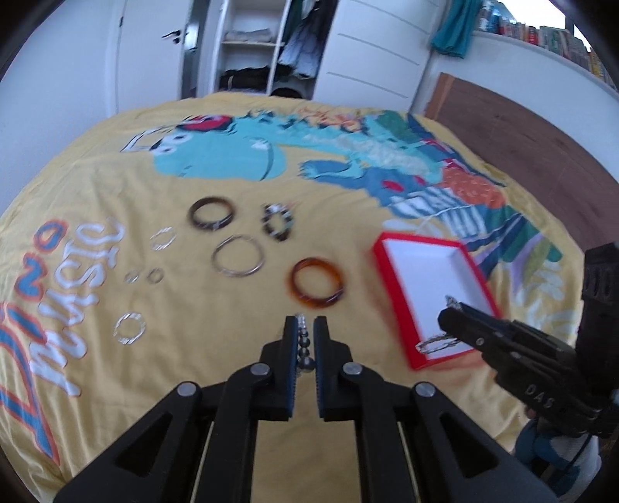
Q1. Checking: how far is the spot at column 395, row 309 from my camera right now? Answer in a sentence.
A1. The camera sees the spot at column 395, row 309 at a depth of 11.6 inches.

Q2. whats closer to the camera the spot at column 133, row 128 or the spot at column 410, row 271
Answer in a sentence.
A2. Looking at the spot at column 133, row 128 and the spot at column 410, row 271, what sits nearer the lens is the spot at column 410, row 271.

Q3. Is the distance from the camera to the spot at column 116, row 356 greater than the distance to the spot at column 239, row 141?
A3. no

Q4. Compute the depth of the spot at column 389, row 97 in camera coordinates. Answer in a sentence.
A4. The z-distance from the camera to the spot at column 389, row 97 is 51.7 inches.

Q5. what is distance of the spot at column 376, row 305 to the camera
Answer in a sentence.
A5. The camera is separated from the spot at column 376, row 305 by 12.0 inches.

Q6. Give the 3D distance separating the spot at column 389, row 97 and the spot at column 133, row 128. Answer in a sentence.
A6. From the spot at column 389, row 97 to the spot at column 133, row 128 it is 61.5 inches.

